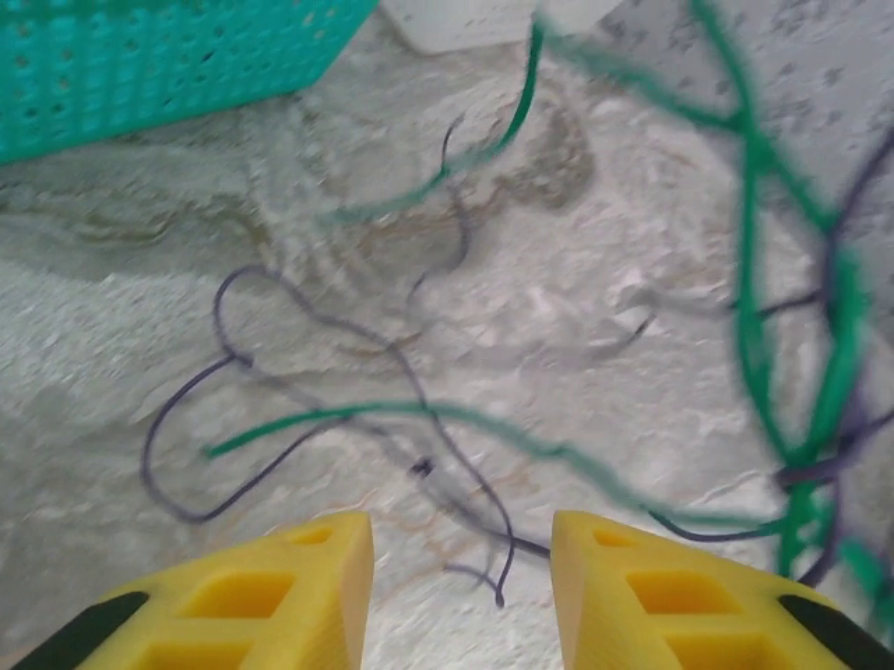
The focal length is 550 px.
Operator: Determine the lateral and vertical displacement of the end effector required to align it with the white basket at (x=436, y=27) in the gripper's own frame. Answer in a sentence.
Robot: That's 1.5 centimetres left and 9.7 centimetres up.
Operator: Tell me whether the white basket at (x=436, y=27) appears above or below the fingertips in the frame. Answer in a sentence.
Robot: In the frame, the white basket at (x=436, y=27) is above the fingertips.
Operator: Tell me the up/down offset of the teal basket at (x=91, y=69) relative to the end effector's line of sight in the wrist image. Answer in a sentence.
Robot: Offset is 7.4 centimetres up.
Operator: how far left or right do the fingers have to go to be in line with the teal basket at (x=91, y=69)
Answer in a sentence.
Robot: That's 12.1 centimetres left.
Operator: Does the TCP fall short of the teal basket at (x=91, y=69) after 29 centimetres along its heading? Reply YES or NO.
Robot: NO
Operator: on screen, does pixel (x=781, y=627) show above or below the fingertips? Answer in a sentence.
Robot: Pixel (x=781, y=627) appears below the fingertips in the 2D image.
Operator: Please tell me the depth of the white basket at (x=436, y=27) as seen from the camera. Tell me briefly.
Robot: Somewhere near 31.8 centimetres.
